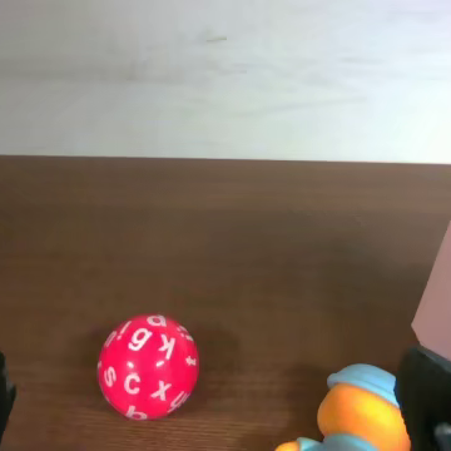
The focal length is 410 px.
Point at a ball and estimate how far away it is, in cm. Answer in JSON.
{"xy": [149, 355], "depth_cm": 23.9}
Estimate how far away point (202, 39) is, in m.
0.54
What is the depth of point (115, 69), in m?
0.57
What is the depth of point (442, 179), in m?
0.56
